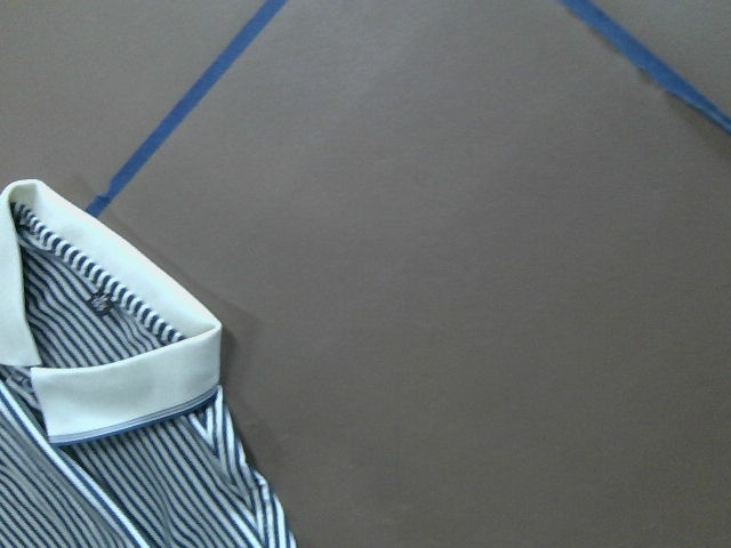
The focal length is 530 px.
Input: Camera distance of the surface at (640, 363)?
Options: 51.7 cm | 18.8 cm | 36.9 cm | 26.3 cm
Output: 26.3 cm
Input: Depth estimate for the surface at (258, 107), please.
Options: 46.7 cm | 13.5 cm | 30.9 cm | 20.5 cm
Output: 30.9 cm
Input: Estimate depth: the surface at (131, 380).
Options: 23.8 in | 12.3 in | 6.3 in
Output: 12.3 in
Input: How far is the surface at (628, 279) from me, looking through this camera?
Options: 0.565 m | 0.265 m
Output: 0.265 m
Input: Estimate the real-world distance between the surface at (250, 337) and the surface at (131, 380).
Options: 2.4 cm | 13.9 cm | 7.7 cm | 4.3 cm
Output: 7.7 cm
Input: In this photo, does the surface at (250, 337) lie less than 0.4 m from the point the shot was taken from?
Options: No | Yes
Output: Yes
